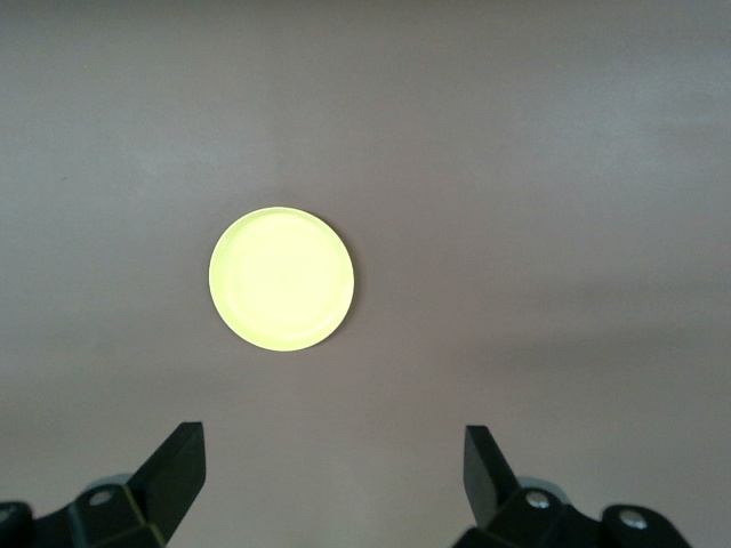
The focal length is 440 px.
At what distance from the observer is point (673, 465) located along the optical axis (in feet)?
1.901

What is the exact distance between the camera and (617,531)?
0.305 feet

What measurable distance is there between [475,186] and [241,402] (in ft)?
1.373

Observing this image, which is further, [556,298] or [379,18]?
[556,298]

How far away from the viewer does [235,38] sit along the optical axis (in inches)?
20.90

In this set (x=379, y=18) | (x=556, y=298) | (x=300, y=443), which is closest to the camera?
(x=379, y=18)

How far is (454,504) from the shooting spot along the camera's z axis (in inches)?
23.78

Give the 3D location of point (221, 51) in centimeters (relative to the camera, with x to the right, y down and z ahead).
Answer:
(-17.9, -27.3, 53.4)

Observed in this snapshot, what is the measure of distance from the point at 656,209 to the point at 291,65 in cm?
47.7

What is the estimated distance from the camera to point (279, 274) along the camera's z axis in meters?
0.565

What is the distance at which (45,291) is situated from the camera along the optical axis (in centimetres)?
59.0

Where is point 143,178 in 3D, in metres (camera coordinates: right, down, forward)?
(-0.288, -0.124, 0.562)

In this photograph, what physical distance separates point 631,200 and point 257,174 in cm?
46.1

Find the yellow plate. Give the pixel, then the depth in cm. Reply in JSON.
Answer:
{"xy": [281, 277], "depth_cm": 56.5}

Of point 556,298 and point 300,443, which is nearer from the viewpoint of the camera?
point 556,298

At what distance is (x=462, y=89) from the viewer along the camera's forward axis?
52.7 cm

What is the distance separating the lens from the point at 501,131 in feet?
1.744

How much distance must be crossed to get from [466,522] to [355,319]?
1.065 feet
